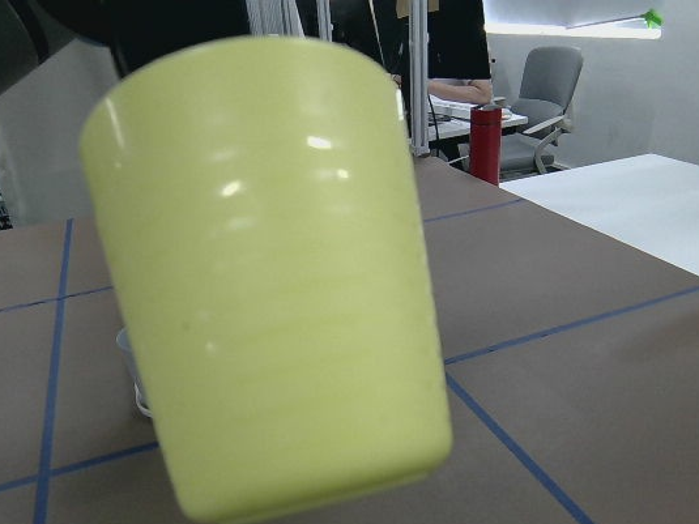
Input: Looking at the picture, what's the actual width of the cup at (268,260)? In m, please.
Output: 0.078 m
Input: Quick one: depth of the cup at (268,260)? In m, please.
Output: 0.130 m
